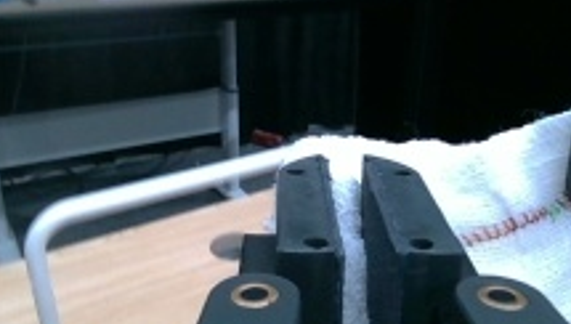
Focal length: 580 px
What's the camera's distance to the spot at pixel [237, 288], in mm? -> 70 millimetres
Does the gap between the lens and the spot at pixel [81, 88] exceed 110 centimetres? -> yep
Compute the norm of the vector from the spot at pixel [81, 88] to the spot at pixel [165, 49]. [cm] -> 34.0 centimetres
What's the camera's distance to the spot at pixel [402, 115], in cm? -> 163.3 centimetres
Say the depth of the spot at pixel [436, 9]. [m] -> 1.500 metres
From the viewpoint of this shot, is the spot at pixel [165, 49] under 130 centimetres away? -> nope
